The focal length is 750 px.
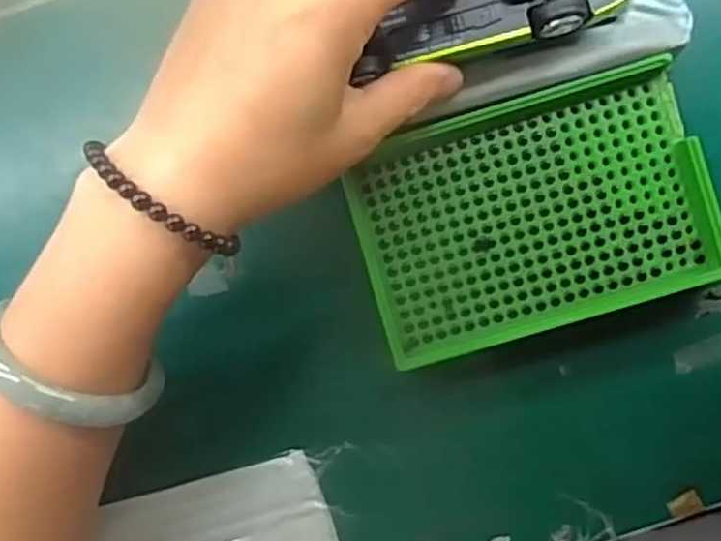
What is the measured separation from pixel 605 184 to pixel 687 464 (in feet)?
0.40

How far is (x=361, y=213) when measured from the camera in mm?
305

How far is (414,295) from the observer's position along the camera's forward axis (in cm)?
30.8

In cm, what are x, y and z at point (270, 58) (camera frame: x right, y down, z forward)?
(-2.7, -6.4, 22.5)

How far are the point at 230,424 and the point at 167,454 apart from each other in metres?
0.03

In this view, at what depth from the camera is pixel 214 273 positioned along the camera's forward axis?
0.33 m

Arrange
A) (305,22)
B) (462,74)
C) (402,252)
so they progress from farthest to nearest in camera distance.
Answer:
(402,252) → (462,74) → (305,22)

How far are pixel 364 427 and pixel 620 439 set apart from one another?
109 mm

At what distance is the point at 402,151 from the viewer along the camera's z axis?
308mm

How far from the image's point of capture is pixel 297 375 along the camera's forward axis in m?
0.33

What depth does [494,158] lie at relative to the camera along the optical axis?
1.006 feet

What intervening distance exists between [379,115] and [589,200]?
0.10 metres

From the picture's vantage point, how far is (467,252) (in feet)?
1.01

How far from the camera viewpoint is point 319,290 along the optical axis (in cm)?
33.0

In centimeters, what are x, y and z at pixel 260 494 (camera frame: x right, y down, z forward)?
(-4.2, 9.5, 32.0)

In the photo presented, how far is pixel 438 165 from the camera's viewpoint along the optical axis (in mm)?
308

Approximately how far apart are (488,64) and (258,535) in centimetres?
21.6

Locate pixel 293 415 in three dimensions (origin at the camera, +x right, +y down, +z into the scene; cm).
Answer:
(-2.9, 6.3, 32.6)

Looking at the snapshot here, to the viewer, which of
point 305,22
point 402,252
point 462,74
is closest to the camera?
point 305,22

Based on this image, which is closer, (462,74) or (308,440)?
(462,74)

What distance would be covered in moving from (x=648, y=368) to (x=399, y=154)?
0.14 m

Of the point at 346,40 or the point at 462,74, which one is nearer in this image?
the point at 346,40
